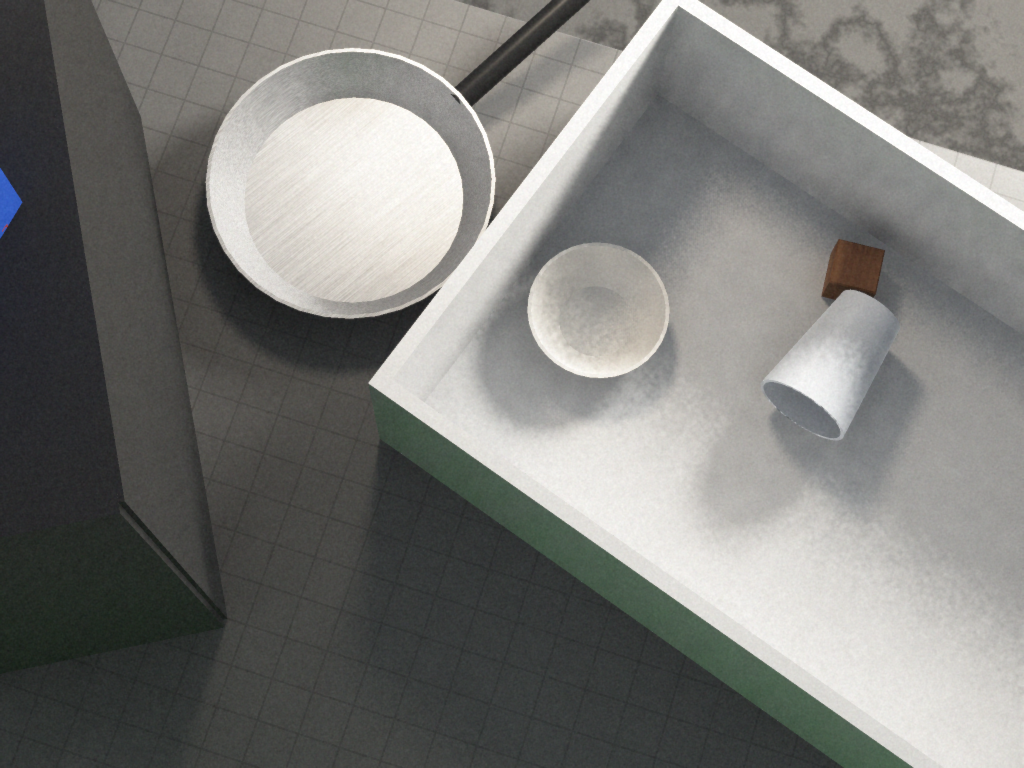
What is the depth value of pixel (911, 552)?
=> 1.51 m
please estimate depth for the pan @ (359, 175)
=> 1.59 m
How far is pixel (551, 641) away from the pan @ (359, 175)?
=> 0.43 m
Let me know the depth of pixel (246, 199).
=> 1.58 m
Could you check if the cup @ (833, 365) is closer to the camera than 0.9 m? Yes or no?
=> No
